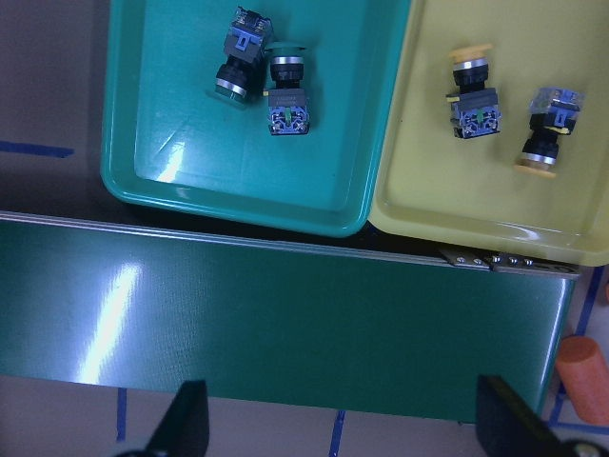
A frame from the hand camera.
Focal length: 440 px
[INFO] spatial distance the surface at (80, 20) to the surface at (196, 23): 10.5 centimeters.
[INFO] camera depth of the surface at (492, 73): 40.8 centimeters.
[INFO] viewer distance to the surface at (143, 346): 39.9 centimeters.
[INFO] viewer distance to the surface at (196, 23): 39.8 centimeters.
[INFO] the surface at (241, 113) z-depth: 41.6 centimeters.
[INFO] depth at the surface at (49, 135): 42.1 centimeters.
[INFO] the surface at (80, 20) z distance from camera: 39.5 centimeters.
